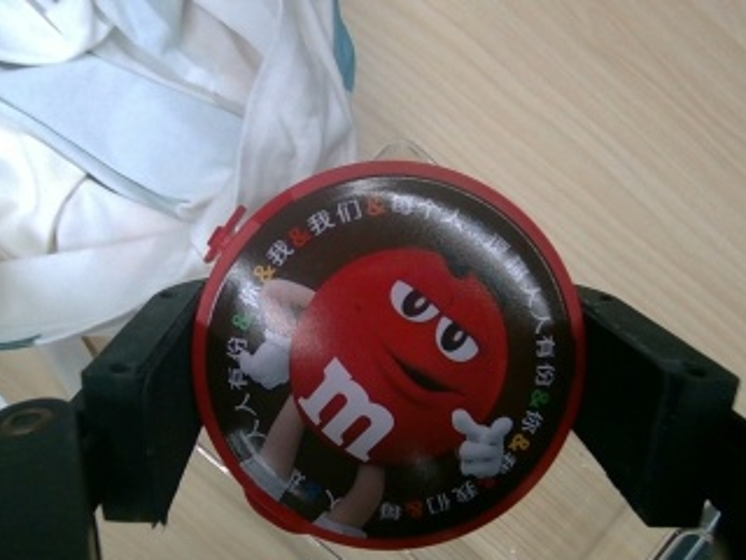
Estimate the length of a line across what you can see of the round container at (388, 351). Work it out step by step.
Physical size ≈ 5.9 cm
Edge pixels: (194, 354), (581, 354)
Apparent size = 581 - 194 = 387 px
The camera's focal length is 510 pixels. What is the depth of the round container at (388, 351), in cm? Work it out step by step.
Distance = focal length * physical size / apparent size = 510 * 5.9 / 387 = 7.8 cm
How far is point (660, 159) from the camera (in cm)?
30.9
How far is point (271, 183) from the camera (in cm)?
18.8
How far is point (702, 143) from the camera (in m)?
0.312
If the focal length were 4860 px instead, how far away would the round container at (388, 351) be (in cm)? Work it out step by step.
Distance = focal length * physical size / apparent size = 4860 * 5.9 / 387 = 74.1 cm
